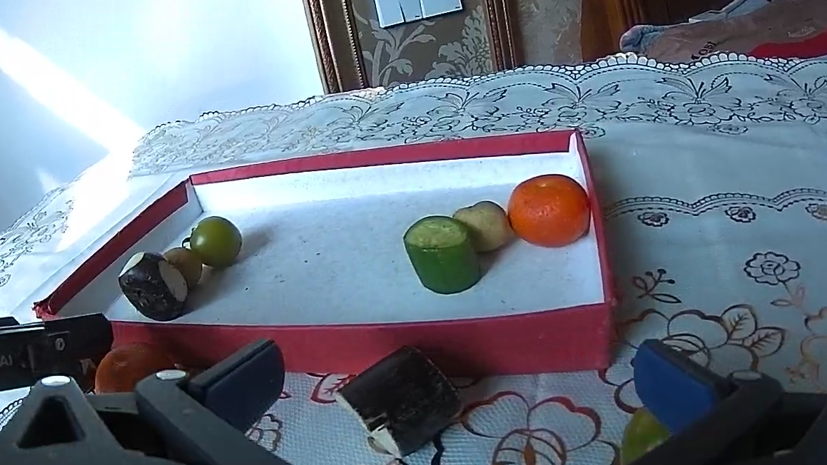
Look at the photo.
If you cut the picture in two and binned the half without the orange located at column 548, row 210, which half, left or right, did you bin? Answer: Left.
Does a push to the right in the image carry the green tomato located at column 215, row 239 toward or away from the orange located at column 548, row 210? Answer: Toward.
